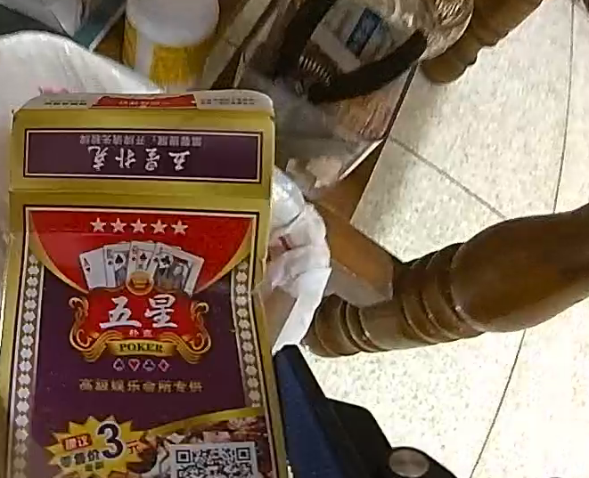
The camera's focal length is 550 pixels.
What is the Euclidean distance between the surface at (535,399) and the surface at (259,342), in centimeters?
57.5 centimeters
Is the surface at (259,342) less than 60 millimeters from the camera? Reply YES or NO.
NO
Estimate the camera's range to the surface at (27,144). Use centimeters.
10.7 centimeters
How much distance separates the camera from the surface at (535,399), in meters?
0.581 meters
